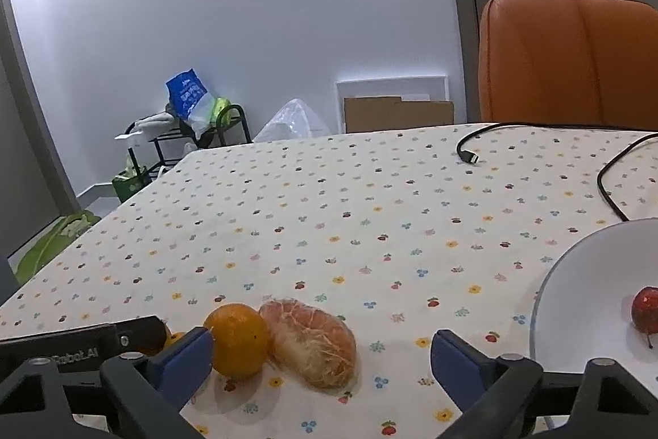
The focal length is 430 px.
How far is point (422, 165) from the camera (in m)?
0.410
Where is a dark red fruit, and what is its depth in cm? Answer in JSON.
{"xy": [651, 307], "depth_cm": 16.3}
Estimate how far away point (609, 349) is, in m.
0.173
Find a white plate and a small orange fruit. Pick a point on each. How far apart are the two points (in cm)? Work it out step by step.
White plate: pixel (582, 312), depth ~ 18.0 cm
Small orange fruit: pixel (238, 328), depth ~ 20.6 cm
Offset in the image plane ~ 17.1 cm
Depth offset = 20.6 - 18.0 = 2.6 cm
Straight-line distance = sqrt(offset in the image plane**2 + depth offset**2) = sqrt(17.1**2 + 2.6**2) = 17.3 cm
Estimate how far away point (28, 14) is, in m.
1.945
